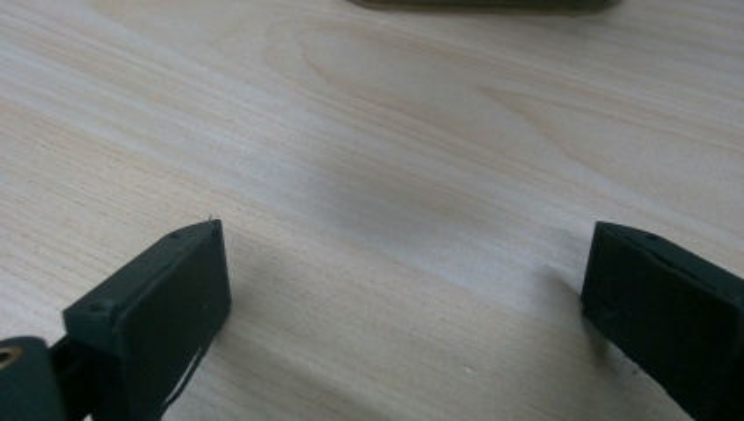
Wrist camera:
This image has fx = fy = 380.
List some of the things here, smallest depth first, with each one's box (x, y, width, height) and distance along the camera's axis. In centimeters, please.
- dark green object: [0, 221, 232, 200]; 6.2 cm
- dark green object: [581, 223, 163, 198]; 7.3 cm

